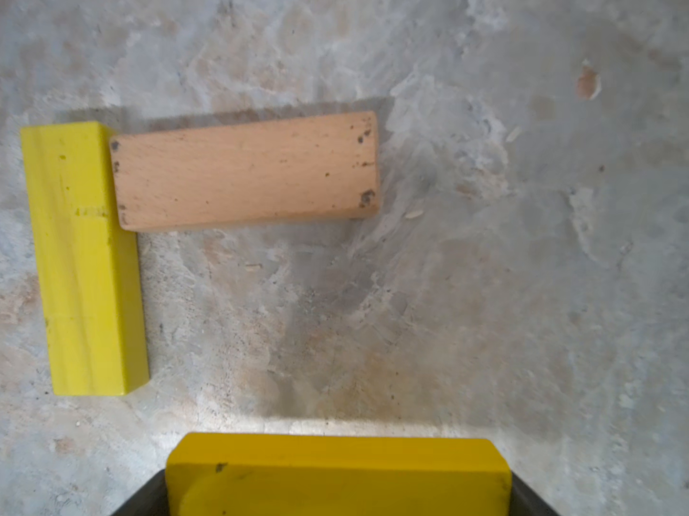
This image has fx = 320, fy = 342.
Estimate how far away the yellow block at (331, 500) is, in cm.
7.2
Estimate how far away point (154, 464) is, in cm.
13.8
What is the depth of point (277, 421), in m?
0.13
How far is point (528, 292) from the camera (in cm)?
11.8
